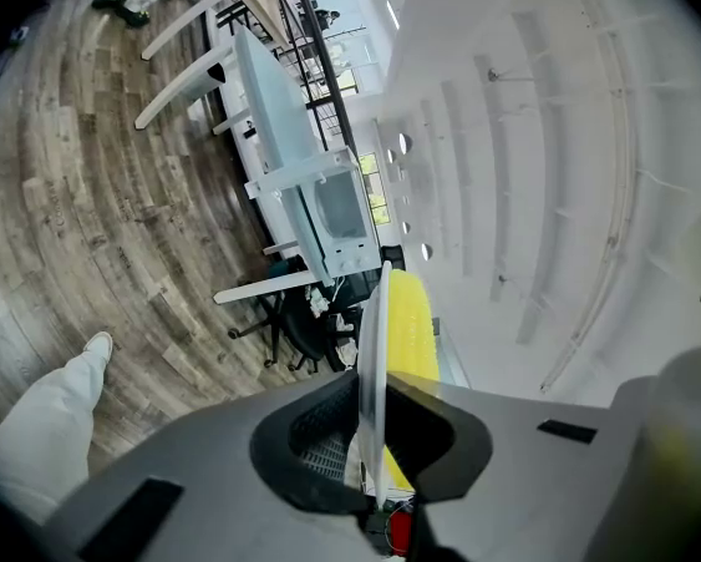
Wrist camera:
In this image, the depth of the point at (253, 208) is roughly 152.9 cm.
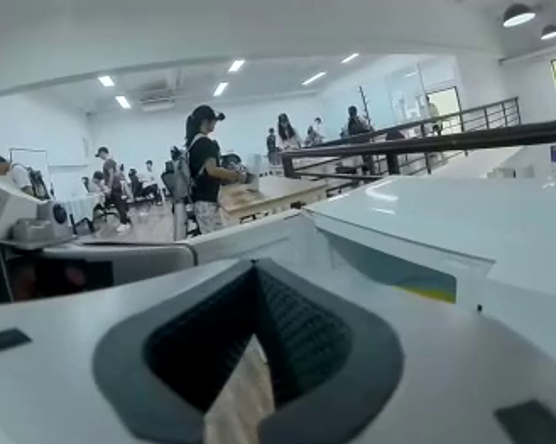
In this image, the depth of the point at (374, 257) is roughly 58.5 cm.
